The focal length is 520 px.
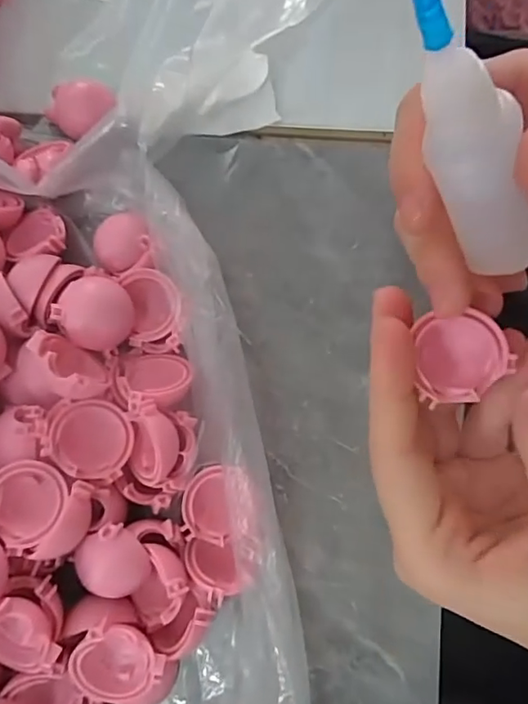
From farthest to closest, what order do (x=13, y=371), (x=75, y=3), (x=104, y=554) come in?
(x=75, y=3), (x=13, y=371), (x=104, y=554)

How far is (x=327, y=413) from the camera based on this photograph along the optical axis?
226mm

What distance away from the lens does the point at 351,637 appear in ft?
0.686

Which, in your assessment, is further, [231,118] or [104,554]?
[231,118]

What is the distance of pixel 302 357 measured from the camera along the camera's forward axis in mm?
232

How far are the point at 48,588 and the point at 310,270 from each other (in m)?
0.165

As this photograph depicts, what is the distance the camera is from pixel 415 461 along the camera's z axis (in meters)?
0.155

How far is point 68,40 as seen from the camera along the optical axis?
26.4 centimetres

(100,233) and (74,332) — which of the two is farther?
(100,233)

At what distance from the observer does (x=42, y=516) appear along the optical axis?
7.38 inches

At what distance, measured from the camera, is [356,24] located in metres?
0.270

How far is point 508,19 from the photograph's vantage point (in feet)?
2.452

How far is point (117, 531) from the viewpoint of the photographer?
189mm

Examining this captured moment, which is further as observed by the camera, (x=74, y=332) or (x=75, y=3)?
(x=75, y=3)

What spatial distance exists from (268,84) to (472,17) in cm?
69.0

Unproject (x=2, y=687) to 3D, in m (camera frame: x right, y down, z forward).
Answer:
(-0.091, 0.117, 0.181)

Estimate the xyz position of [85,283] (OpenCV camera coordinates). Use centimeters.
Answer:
(-7.0, -2.7, 20.5)

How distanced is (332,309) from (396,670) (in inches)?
5.90

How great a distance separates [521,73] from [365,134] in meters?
0.100

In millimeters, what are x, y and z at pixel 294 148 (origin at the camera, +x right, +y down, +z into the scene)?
(15, -99, 251)

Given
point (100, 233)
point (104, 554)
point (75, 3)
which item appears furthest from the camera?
point (75, 3)

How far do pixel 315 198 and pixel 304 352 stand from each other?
0.074m

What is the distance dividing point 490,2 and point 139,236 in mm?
799
